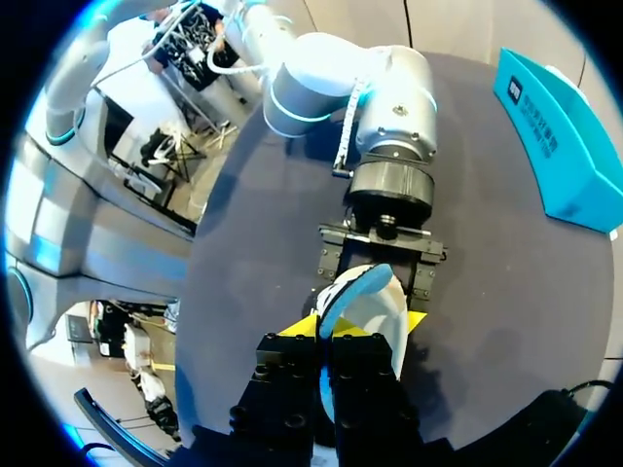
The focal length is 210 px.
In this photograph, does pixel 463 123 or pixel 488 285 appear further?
pixel 463 123

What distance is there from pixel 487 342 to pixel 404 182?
0.230 meters

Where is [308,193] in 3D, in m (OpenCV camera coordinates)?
(-0.027, -0.071, 0.310)

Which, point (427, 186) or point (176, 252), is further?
point (176, 252)

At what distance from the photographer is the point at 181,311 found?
31.4 centimetres

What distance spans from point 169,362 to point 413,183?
2.110m

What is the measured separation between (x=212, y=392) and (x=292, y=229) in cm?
32.8

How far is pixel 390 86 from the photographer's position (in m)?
0.176

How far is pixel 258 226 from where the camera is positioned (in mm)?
317

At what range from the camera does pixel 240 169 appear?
379mm

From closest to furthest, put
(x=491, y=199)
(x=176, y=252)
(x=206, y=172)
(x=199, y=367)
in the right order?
(x=491, y=199)
(x=199, y=367)
(x=176, y=252)
(x=206, y=172)

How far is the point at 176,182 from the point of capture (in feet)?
6.133

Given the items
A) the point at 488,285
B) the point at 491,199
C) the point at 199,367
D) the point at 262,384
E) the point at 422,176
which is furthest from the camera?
the point at 199,367

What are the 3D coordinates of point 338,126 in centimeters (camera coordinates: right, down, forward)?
(2.4, -21.0, 34.2)

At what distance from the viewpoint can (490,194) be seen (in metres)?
0.226

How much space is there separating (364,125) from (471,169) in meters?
0.193

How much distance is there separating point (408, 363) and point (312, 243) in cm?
20.1

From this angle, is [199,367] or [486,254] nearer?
[486,254]

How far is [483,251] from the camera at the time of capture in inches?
8.26

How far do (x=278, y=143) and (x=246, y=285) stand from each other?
0.906ft

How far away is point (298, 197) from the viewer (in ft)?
1.025

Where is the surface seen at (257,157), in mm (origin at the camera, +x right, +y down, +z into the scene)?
(-138, -167, 377)

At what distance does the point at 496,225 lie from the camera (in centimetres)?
21.2
